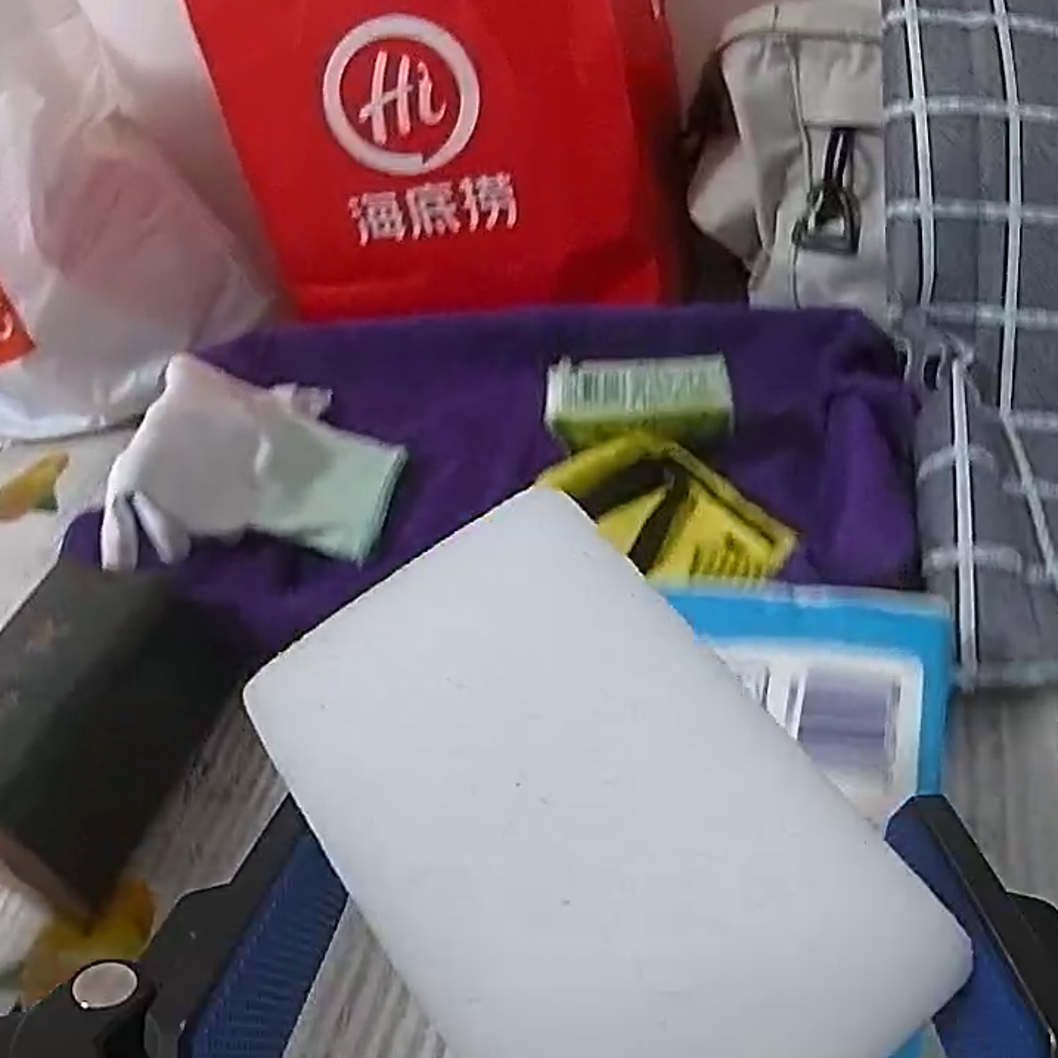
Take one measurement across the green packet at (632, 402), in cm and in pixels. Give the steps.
True span ≈ 7.4 cm
Edges: (544, 405), (732, 399)
Apparent span = sqrt((732 - 544)^2 + (405 - 399)^2) = 188 px
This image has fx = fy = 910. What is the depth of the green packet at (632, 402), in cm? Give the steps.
Depth = focal length * true span / apparent span = 910 * 7.4 / 188 = 35.8 cm
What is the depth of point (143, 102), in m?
0.527
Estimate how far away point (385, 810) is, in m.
0.094
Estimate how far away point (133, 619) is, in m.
0.288
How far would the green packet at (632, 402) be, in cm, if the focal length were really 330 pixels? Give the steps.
Depth = focal length * true span / apparent span = 330 * 7.4 / 188 = 13.0 cm
